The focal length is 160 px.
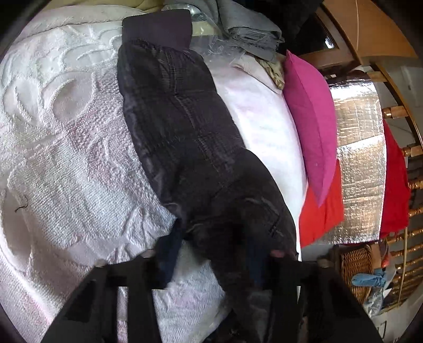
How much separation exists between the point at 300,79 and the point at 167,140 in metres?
0.34

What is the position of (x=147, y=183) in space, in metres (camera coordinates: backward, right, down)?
(-0.127, -0.053, 0.002)

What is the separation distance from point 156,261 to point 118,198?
6.2cm

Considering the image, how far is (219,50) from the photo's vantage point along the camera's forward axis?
20.8 cm

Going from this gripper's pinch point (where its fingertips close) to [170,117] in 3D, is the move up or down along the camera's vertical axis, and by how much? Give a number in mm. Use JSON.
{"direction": "up", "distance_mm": 87}

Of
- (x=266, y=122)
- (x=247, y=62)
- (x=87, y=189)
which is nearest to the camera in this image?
(x=87, y=189)

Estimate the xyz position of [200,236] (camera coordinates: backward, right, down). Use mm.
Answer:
(-121, -8, 44)

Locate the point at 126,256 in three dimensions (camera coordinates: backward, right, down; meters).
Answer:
(-0.099, -0.063, 0.056)

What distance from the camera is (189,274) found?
134 millimetres

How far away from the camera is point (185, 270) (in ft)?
0.43

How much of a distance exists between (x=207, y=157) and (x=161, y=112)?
0.06 m

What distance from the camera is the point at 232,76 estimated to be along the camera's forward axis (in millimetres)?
288

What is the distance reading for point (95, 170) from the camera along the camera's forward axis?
0.10m

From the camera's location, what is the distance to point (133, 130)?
0.365 ft

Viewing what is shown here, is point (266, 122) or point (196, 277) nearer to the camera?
point (196, 277)

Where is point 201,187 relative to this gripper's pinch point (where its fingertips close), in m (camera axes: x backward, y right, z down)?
(-0.002, -0.008, -0.030)

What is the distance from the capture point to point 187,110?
138 mm

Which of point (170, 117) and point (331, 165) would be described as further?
point (331, 165)

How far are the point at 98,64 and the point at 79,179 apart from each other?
0.11 meters

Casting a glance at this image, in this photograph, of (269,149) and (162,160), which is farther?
(269,149)

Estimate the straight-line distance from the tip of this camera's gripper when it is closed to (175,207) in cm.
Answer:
3.1

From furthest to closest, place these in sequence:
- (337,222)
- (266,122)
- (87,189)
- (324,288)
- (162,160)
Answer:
(337,222)
(266,122)
(162,160)
(87,189)
(324,288)

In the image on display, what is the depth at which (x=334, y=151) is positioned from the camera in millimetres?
328

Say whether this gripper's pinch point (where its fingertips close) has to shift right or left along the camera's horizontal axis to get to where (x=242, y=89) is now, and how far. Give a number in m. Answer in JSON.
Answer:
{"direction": "right", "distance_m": 0.068}

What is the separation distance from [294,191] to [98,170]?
433 millimetres

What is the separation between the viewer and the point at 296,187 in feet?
1.31

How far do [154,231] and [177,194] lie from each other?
0.04 metres
